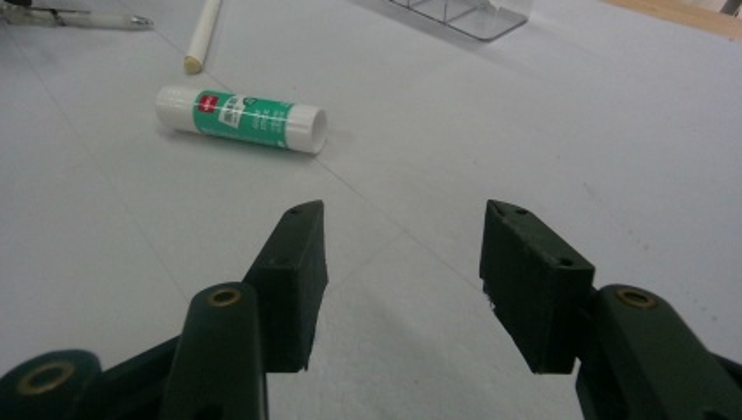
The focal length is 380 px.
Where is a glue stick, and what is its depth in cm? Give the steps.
Position in the image: (263, 121)
Opposite edges: (155, 103), (326, 132)
Size in the image = √((326 - 155)² + (132 - 103)²) = 173 px
Real size ≈ 10.0 cm
Depth = focal length · real size / size in the image = 380 · 10.0 / 173 = 22.0 cm
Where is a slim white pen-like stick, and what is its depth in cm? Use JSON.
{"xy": [205, 28], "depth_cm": 30.1}
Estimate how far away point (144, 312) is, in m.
0.158
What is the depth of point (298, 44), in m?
0.297
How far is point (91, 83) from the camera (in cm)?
27.0
